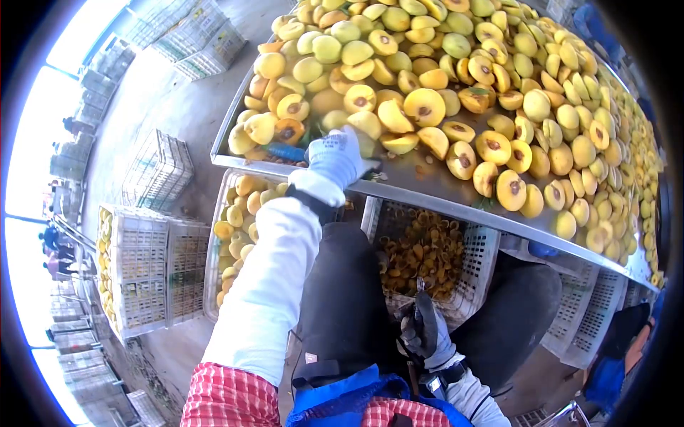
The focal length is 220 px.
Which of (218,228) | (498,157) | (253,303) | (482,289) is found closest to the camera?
(253,303)

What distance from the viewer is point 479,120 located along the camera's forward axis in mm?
364

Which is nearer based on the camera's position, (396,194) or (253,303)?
(253,303)

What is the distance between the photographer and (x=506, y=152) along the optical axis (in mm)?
305

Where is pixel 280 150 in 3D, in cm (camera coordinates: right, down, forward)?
(-11.5, -13.6, 39.7)

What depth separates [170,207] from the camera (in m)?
1.02

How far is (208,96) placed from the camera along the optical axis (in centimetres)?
111.8

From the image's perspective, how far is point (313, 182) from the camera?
0.28m

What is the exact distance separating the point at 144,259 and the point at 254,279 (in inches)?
28.50

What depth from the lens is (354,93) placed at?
0.38m

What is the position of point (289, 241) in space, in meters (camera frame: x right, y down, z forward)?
(-0.064, 0.026, 0.272)

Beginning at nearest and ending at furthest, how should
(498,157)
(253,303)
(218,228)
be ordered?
(253,303) → (498,157) → (218,228)

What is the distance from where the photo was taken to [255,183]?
0.62 meters

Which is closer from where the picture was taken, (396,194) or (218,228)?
(396,194)

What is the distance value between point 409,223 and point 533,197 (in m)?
0.46

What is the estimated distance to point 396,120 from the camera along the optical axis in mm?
335

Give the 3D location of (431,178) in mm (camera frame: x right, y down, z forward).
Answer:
(174, -81, 384)

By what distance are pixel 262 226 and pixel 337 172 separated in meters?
0.13

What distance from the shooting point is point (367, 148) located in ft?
1.25

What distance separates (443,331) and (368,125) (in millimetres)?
373

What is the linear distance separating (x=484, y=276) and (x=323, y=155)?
1.544 feet

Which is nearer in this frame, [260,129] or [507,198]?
[507,198]

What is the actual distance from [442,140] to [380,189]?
0.14 meters
